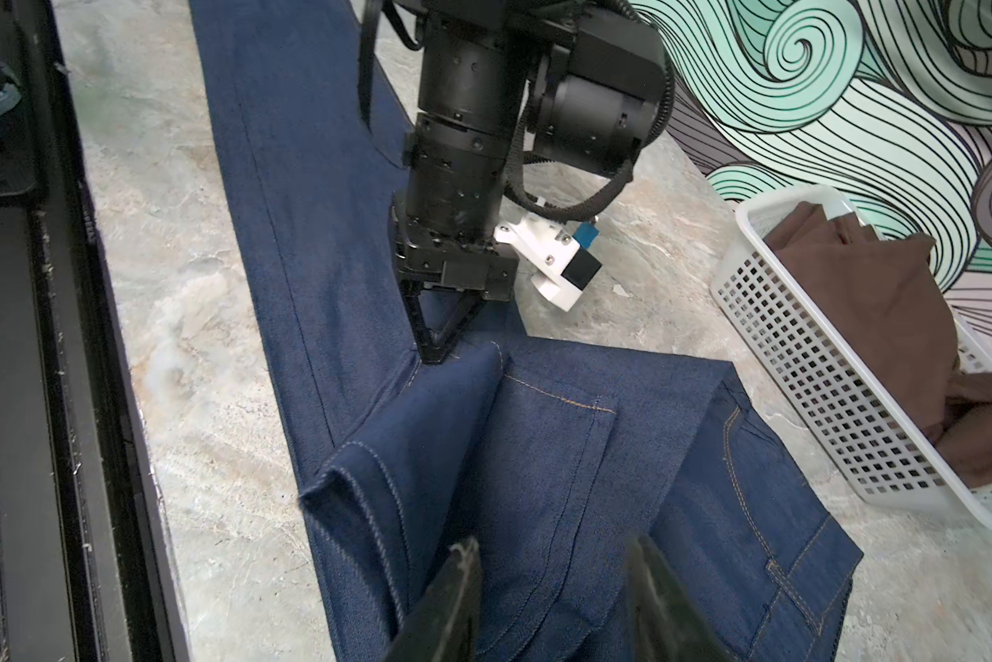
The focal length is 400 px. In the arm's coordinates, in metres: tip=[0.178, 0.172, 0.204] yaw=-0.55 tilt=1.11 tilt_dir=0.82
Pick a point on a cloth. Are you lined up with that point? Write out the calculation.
Cloth: pixel (550, 447)
Where the gripper would land, going straight down: (423, 600)
Error right in the picture ≈ 0.073 m
Error up in the picture ≈ 0.092 m
Picture right, in the arm's axes = (cos(yaw), sin(yaw)) = (cos(-0.55), sin(-0.55)) = (0.853, -0.523)
Picture up, in the arm's axes = (-sin(yaw), cos(yaw)) = (0.523, 0.853)
Move = error right × picture right + error up × picture up = 0.073 × (0.853, -0.523) + 0.092 × (0.523, 0.853) = (0.110, 0.040) m
New position = tip + move = (0.178, 0.172) + (0.110, 0.040) = (0.288, 0.212) m
Length of the move = √(0.110² + 0.040²) = 0.117 m
Lined up (within 0.02 m)? 0.117 ≥ 0.02, so no
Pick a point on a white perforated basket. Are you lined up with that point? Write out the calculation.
White perforated basket: pixel (885, 457)
Where the gripper would land, going straight down: (423, 600)
Error right in the picture ≈ 0.399 m
Error up in the picture ≈ 0.113 m
Picture right, in the arm's axes = (cos(yaw), sin(yaw)) = (cos(-0.55), sin(-0.55)) = (0.853, -0.523)
Picture up, in the arm's axes = (-sin(yaw), cos(yaw)) = (0.523, 0.853)
Move = error right × picture right + error up × picture up = 0.399 × (0.853, -0.523) + 0.113 × (0.523, 0.853) = (0.399, -0.112) m
New position = tip + move = (0.178, 0.172) + (0.399, -0.112) = (0.577, 0.060) m
Length of the move = √(0.399² + (-0.112)²) = 0.414 m
Lined up (within 0.02 m)? 0.414 ≥ 0.02, so no
